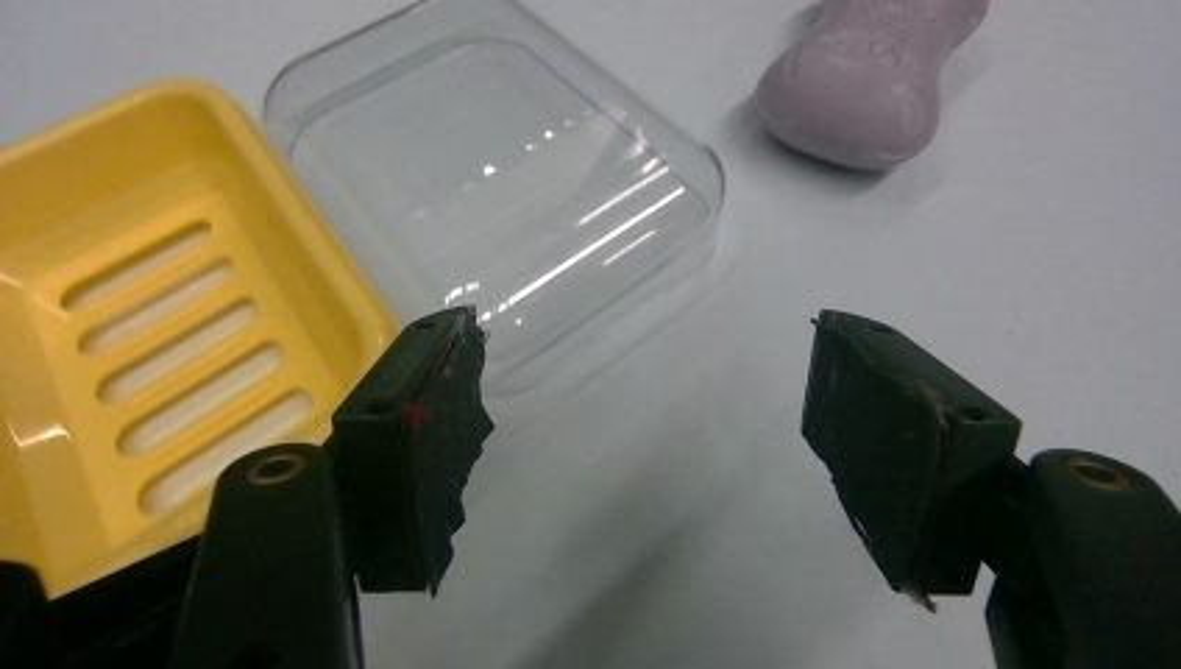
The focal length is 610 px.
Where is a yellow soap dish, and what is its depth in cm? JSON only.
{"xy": [154, 347], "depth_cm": 15.9}
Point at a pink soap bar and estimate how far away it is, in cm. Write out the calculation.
Pixel: (873, 76)
Edges: (802, 36), (940, 96)
Size in pixels = sqrt((940 - 802)**2 + (96 - 36)**2) = 150 px
Physical size ~ 4.2 cm
Distance from the camera = focal length * physical size / size in pixels = 610 * 4.2 / 150 = 17.1 cm
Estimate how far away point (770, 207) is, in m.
0.184
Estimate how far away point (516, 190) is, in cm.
19.1
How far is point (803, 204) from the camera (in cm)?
18.3
